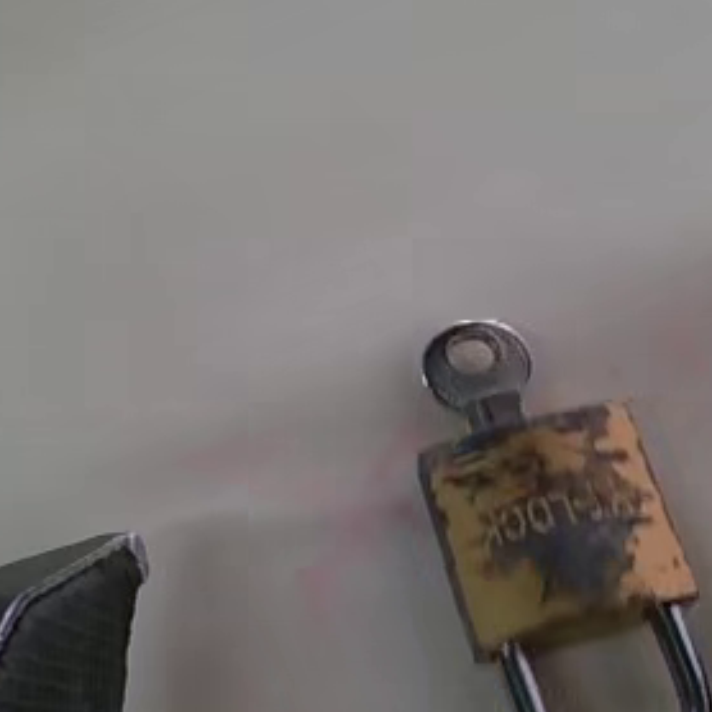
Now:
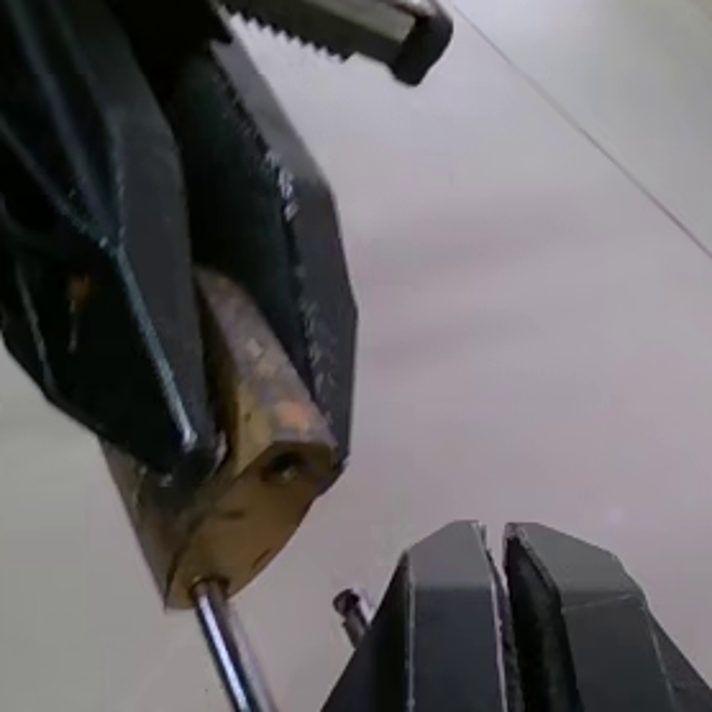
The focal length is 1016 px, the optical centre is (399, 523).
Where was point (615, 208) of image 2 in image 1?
out of view
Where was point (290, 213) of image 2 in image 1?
moved
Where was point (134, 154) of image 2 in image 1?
moved
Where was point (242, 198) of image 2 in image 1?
moved
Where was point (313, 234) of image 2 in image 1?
moved
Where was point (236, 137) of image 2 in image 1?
moved
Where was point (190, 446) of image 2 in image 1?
moved
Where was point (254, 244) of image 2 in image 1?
moved
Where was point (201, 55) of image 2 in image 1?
out of view
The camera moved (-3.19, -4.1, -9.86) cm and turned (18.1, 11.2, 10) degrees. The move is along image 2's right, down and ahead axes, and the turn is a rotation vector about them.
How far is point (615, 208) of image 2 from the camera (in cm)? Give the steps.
Same point in image 1: out of view, so can't triangulate
Depth ~ 38.7 cm
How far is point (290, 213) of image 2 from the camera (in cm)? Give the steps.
Same point in image 1: it moved, so can't triangulate
Depth ~ 10.5 cm
